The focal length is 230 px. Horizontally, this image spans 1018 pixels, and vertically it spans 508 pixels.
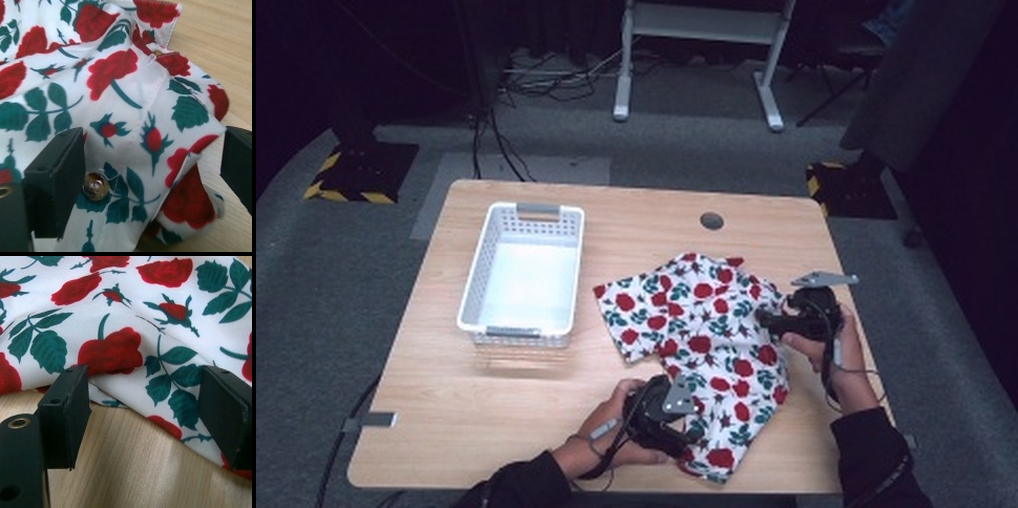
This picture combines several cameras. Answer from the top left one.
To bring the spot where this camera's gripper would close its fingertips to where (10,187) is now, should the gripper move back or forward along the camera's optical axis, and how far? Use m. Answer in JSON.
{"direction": "back", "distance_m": 0.049}

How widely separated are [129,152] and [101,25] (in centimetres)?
10.7

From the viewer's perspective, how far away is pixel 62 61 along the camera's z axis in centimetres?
15.7

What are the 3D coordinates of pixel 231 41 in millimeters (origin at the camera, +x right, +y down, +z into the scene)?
(93, -75, 198)

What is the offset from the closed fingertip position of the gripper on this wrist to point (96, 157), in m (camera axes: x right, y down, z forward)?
(-0.027, 0.009, 0.001)

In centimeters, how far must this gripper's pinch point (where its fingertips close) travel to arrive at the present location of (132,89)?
2.6

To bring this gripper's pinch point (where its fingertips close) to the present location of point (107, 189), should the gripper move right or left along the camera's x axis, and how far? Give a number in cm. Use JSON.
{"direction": "left", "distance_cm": 2.1}

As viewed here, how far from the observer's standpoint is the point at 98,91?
0.116 metres

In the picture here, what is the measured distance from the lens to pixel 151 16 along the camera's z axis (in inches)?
7.36

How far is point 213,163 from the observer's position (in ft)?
0.487

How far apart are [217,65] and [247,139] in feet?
0.394

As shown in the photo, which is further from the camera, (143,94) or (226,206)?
(226,206)

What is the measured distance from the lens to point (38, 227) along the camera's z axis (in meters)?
0.067

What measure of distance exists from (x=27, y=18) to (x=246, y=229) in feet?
0.723

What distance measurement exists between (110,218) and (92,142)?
0.037 metres

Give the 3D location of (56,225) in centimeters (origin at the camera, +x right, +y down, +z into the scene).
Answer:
(-2.0, 2.9, 6.6)

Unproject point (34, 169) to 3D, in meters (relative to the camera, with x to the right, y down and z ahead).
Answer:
(-0.026, 0.013, 0.066)

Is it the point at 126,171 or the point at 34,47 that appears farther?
the point at 34,47

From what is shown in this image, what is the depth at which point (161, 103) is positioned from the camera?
108 millimetres

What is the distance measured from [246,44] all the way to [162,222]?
0.563 feet

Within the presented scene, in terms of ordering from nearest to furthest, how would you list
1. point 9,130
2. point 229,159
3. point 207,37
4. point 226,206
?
point 229,159 → point 9,130 → point 226,206 → point 207,37

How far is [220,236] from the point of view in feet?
0.424

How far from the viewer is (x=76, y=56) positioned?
0.160m

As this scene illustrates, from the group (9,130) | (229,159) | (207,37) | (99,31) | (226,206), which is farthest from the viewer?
(207,37)

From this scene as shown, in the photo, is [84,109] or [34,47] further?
[34,47]

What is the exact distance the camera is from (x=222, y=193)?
0.458 ft
